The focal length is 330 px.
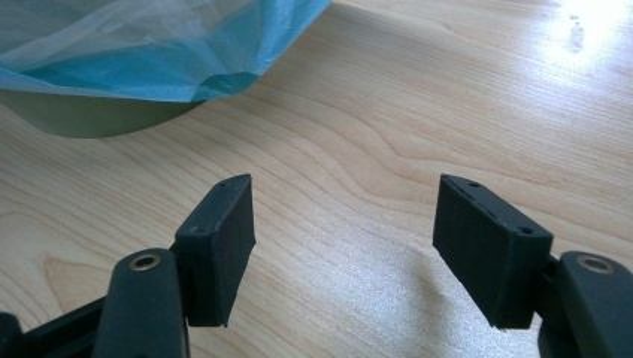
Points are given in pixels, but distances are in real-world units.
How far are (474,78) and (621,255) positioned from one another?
103 millimetres

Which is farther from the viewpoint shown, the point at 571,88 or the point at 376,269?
the point at 571,88

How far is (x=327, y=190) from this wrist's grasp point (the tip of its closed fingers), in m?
0.032

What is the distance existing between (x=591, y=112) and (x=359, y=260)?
0.134 m

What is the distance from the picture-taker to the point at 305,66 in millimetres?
193

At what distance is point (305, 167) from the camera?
0.500 ft

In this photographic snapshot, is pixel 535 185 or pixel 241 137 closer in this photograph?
pixel 535 185

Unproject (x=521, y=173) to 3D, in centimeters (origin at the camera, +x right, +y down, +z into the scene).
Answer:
(8.9, -0.2, 14.0)

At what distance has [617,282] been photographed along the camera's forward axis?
5.8 cm

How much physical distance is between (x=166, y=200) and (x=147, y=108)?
0.054 meters

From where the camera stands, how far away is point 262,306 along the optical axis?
119mm

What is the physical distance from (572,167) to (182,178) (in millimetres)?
175

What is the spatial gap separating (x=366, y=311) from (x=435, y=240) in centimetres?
3.6

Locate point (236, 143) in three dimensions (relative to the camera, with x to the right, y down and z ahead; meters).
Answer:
(-0.040, -0.018, 0.164)

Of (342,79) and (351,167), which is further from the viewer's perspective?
(342,79)

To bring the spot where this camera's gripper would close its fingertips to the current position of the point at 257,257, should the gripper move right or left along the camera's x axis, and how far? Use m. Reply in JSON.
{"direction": "left", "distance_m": 0.032}

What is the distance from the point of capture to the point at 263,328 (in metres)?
0.115

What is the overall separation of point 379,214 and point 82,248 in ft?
0.419

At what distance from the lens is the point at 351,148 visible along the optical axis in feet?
0.512

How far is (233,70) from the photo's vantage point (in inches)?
7.14

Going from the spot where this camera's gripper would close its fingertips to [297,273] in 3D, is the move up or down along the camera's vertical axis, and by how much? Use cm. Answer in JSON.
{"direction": "down", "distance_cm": 3.0}

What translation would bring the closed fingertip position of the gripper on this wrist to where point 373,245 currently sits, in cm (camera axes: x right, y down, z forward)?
(1.4, 2.0, 1.6)

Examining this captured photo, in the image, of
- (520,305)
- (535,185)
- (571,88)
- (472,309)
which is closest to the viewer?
(520,305)

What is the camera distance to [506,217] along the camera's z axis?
0.239 feet

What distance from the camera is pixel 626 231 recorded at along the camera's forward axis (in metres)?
0.122

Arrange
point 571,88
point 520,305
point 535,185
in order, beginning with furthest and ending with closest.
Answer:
point 571,88
point 535,185
point 520,305

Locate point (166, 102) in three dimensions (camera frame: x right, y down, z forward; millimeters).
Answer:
(-79, -41, 171)
